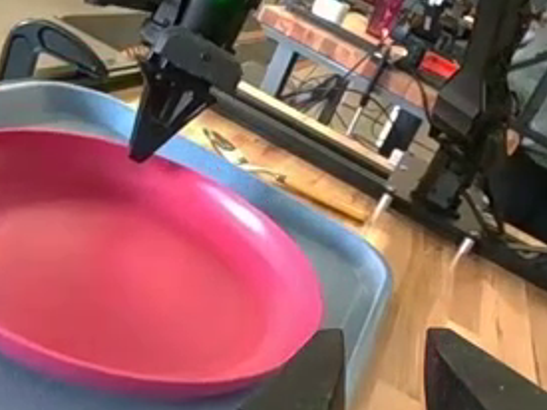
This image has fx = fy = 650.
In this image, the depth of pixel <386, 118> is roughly 1.873 meters.
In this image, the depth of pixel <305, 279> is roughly 0.435 meters.
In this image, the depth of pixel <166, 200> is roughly 0.496 meters.
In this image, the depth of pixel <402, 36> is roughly 1.996 meters.
